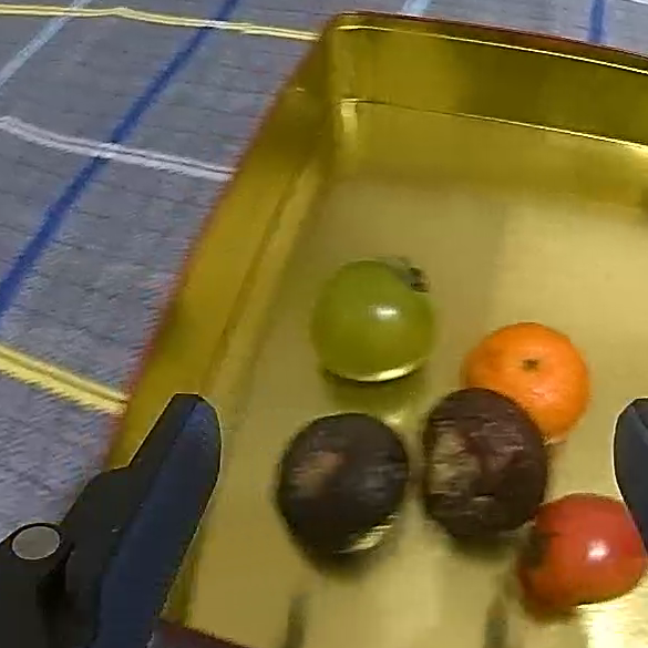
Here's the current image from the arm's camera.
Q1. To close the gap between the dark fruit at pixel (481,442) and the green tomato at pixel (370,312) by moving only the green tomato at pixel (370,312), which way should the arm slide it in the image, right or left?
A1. right

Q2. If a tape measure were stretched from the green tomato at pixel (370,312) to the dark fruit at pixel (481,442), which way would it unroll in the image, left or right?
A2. right

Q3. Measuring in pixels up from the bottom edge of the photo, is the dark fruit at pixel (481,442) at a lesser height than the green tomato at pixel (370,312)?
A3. yes

